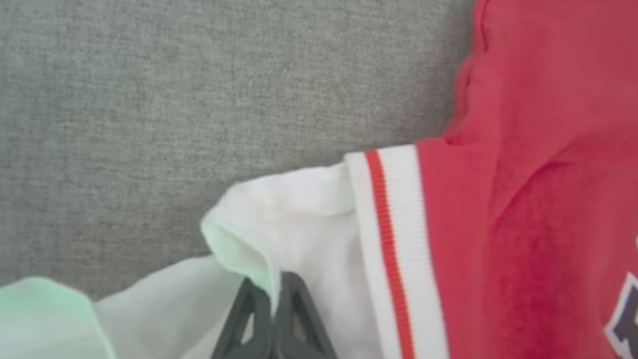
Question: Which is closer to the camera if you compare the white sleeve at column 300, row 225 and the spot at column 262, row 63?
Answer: It looks like the white sleeve at column 300, row 225 is nearer.

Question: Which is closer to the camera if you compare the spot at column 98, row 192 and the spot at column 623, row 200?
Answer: It looks like the spot at column 98, row 192 is nearer.

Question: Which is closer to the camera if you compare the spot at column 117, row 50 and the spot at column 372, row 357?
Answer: It looks like the spot at column 372, row 357 is nearer.

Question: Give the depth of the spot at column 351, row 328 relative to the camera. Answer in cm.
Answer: About 9.4 cm.

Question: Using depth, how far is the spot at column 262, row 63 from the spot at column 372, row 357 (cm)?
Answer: About 8.5 cm apart.

